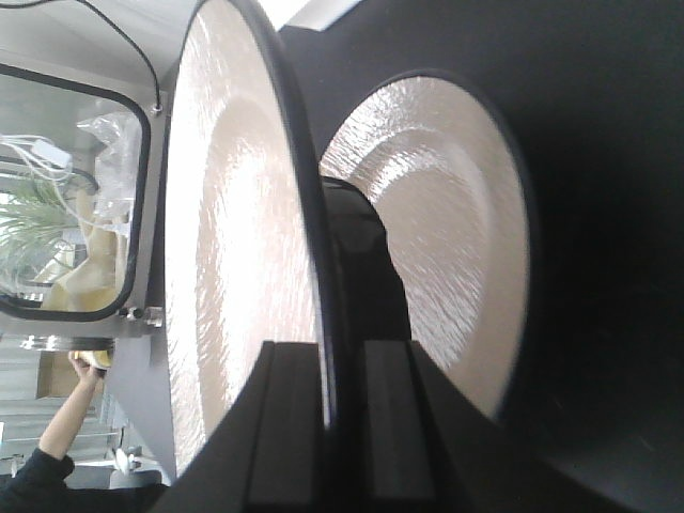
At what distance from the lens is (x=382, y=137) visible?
1.022ft

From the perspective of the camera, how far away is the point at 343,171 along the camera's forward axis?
34.0 cm

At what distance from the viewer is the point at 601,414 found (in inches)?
8.74

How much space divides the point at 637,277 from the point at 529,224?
4.7 cm

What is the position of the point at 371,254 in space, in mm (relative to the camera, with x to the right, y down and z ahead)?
(9, 5, 169)

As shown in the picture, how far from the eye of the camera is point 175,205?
0.871 feet

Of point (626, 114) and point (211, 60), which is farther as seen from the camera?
point (626, 114)

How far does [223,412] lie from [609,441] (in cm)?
16.0

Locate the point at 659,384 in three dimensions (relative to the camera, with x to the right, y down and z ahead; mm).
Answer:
(121, 55, 204)

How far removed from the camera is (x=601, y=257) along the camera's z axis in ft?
0.741

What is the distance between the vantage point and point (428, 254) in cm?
27.6

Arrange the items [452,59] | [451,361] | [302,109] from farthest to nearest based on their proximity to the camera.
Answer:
[452,59], [451,361], [302,109]

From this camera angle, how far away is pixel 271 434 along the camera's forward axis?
7.9 centimetres

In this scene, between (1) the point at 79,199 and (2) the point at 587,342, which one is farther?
(1) the point at 79,199

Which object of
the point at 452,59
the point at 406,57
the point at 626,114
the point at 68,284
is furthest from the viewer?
the point at 68,284

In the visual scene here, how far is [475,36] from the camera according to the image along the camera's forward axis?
0.307m

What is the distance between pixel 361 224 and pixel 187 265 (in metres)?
0.118

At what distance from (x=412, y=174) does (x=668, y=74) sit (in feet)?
0.411

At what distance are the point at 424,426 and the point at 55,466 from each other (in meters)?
1.479

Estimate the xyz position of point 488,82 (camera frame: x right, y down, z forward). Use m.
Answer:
(0.081, -0.087, 0.294)

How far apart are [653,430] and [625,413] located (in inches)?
0.46

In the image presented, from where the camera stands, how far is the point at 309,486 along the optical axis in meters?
0.069
